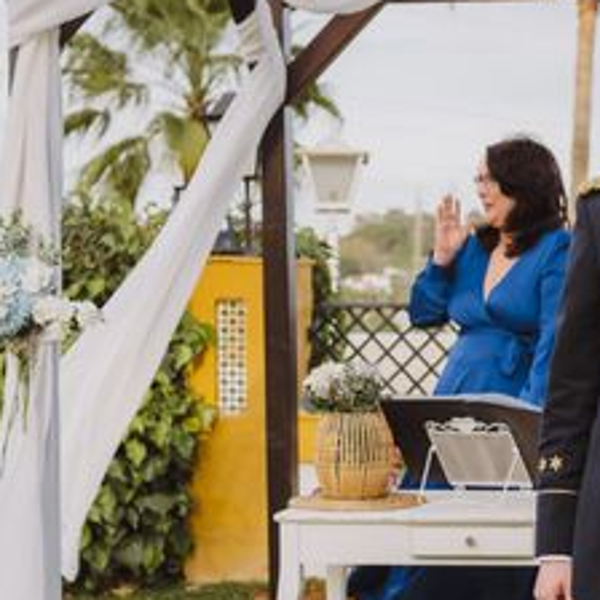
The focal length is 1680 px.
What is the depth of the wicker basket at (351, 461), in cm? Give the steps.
Edge pixels: (355, 411), (355, 501)
Real size ~ 29.9 cm
Size in the image = 501 - 411 = 90 px
Depth = focal length * real size / size in the image = 1680 * 29.9 / 90 = 558.1 cm
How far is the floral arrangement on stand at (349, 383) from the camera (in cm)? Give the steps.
Edge pixels: (302, 386), (385, 386)
Real size ~ 27.6 cm
Size in the image = 385 - 302 = 83 px
Depth = focal length * real size / size in the image = 1680 * 27.6 / 83 = 558.7 cm
